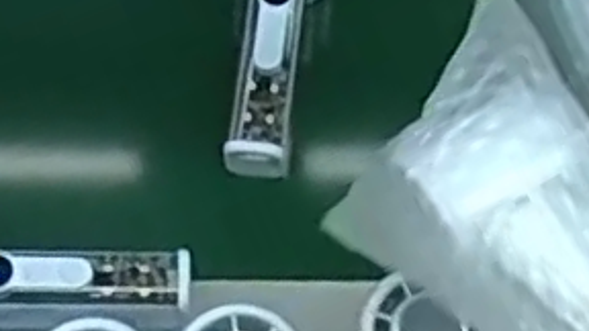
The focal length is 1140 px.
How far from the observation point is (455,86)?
367 mm

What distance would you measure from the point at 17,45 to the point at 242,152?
20.5 centimetres

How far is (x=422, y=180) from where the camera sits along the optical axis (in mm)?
356

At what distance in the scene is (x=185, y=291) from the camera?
509 mm

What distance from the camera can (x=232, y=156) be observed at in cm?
54.8

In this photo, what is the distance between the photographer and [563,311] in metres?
0.309

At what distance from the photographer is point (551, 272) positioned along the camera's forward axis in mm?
318

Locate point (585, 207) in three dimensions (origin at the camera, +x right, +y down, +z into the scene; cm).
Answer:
(8.6, 1.2, 33.8)

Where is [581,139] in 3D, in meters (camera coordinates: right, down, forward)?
(0.090, -0.008, 0.356)

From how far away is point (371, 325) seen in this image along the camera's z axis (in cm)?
48.6

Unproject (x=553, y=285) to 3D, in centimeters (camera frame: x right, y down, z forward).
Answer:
(7.1, 3.3, 31.6)

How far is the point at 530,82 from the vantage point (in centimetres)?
36.2

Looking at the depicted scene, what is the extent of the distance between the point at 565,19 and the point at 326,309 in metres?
0.192

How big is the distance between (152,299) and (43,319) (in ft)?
0.156

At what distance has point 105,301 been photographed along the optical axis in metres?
0.503
